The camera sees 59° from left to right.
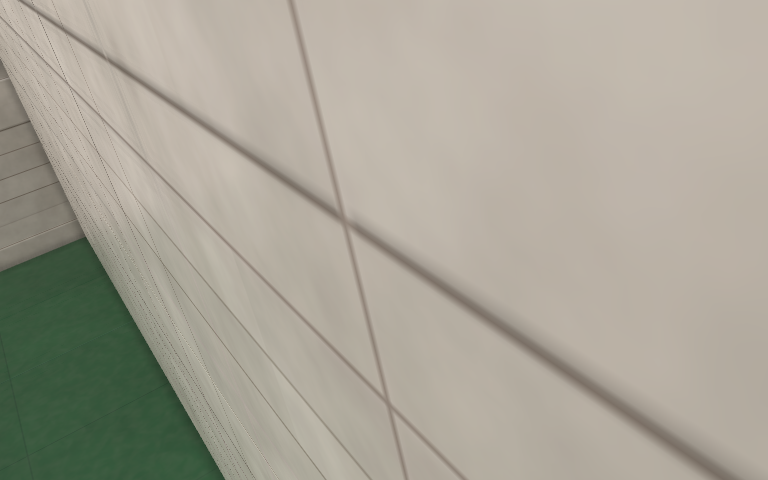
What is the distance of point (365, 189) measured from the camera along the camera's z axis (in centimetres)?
25.2

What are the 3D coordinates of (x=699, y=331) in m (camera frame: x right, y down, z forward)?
(0.065, 0.019, 0.139)

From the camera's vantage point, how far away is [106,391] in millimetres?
2475

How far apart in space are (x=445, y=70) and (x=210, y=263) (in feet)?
1.558

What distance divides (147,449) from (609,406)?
2.265m

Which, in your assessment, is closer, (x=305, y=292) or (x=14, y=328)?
(x=305, y=292)

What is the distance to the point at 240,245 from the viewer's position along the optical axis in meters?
0.475

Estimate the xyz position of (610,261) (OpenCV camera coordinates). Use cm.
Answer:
(5.1, 0.5, 15.4)

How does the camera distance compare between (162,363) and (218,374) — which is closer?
(218,374)

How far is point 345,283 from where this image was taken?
317mm

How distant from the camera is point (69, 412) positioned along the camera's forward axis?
2413 mm

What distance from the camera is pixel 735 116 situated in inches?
4.41

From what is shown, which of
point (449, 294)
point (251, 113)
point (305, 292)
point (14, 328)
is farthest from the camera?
point (14, 328)

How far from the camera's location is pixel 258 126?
1.076 ft

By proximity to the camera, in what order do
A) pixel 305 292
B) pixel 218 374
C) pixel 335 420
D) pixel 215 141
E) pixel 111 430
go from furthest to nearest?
pixel 111 430 > pixel 218 374 > pixel 335 420 > pixel 215 141 > pixel 305 292

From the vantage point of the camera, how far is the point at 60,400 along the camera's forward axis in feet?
8.131

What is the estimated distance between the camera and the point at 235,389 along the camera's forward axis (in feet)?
2.815

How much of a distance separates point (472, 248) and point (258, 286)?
303 mm

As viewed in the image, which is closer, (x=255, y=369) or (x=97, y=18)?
(x=97, y=18)

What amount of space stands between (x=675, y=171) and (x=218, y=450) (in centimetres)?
173.5

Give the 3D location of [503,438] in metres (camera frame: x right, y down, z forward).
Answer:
(0.043, 0.071, 0.242)

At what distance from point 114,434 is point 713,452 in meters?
2.418

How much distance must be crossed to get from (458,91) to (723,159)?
0.074 meters
